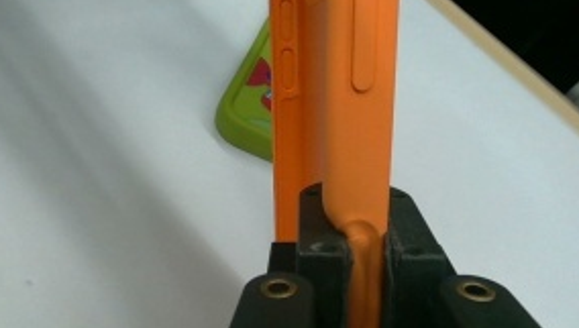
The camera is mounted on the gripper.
In this image, the depth of the case seen at (x=339, y=72) is roughly 7.1 cm.
Of pixel (x=190, y=5) and pixel (x=376, y=306), the camera is closer to pixel (x=376, y=306).
distance from pixel (x=211, y=280) to the case seen at (x=339, y=72) is roughly 11.9 cm
Weighing pixel (x=453, y=147) against pixel (x=510, y=318) for camera distance, the nearer is pixel (x=510, y=318).
From the lens, pixel (x=211, y=280) is about 16.8 cm away.
Between pixel (x=355, y=263) and pixel (x=98, y=182), the one lying at greater depth is pixel (x=98, y=182).
The vector from pixel (x=190, y=5) to pixel (x=376, y=306) has a length of 23.9 cm.
Measured in 3D, the distance from pixel (x=453, y=147) to pixel (x=355, y=263) is 22.0 cm.
